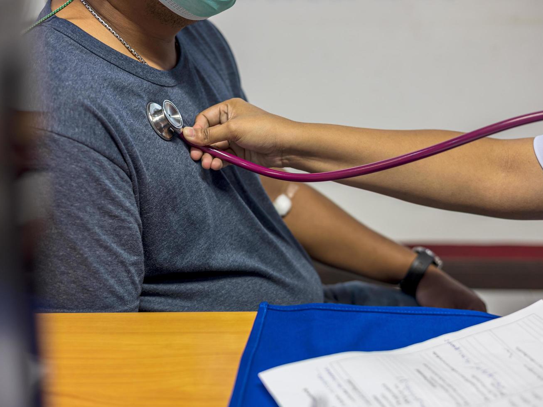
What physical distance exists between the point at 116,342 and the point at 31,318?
329mm

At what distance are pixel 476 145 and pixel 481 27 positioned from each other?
1104 mm

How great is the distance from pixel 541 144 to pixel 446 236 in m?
1.13

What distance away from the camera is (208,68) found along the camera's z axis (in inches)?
39.3

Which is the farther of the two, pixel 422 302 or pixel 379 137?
pixel 422 302

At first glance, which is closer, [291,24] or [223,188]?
[223,188]

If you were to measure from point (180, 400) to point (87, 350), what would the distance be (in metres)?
0.15

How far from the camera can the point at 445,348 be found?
55 cm

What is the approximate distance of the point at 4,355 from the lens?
0.27 meters

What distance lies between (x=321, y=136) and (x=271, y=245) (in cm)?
25

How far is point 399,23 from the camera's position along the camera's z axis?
1.74 m

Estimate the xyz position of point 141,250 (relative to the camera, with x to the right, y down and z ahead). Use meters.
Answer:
(-0.18, 0.07, 0.70)

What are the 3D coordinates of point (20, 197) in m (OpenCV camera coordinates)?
(-0.13, 0.00, 0.26)

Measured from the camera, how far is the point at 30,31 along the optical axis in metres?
0.28

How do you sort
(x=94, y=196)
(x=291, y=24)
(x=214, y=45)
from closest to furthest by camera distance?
(x=94, y=196), (x=214, y=45), (x=291, y=24)

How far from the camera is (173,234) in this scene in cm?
76

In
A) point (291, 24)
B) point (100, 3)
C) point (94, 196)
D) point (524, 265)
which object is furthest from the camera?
point (291, 24)

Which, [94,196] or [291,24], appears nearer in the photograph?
[94,196]

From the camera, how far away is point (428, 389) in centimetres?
48

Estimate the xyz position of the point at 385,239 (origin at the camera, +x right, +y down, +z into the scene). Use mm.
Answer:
(274, 87, 1170)

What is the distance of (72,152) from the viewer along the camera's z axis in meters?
0.61

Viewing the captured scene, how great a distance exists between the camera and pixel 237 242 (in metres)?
0.88

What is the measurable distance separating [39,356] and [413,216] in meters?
1.72
